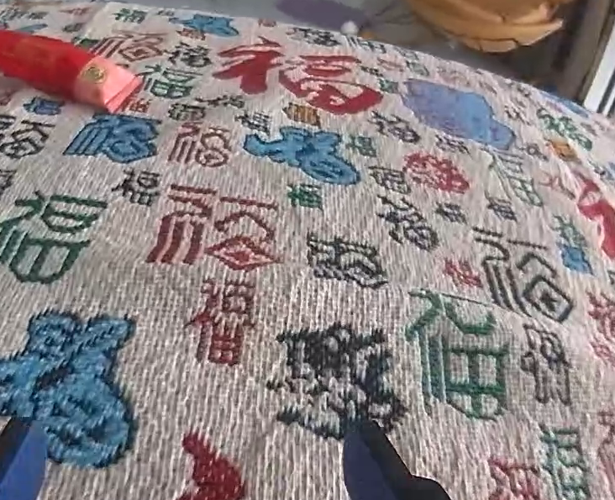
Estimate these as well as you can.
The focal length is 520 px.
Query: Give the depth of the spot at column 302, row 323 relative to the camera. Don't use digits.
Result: Eighteen centimetres
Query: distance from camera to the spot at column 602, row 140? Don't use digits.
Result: Forty-four centimetres
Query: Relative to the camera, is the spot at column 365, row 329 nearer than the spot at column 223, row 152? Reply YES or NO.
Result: YES
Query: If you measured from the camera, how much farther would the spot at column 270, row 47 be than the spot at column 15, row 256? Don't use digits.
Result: Twenty-one centimetres
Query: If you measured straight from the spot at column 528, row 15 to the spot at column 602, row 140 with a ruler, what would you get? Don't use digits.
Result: One hundred thirty-six centimetres
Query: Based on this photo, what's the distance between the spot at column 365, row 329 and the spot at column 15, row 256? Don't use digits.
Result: Thirteen centimetres
